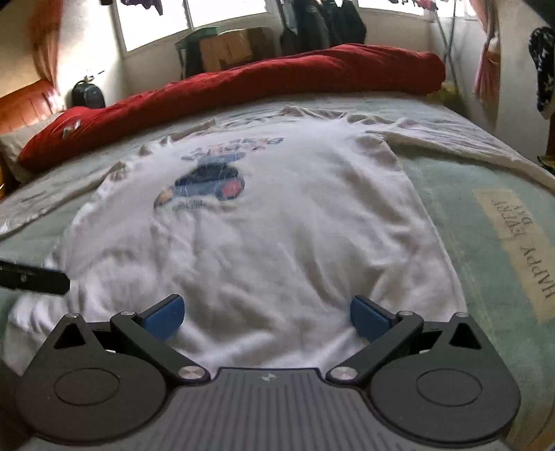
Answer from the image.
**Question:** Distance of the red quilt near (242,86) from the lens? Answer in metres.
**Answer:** Around 0.639 metres.

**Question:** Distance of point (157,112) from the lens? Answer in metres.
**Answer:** Around 0.676 metres.

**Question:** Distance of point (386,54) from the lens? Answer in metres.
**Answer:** Around 0.584 metres.

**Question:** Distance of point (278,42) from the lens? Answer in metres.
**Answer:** Around 1.591 metres.

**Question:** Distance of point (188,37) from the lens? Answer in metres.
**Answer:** Around 1.409 metres.

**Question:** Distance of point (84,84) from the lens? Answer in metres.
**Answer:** Around 1.369 metres.

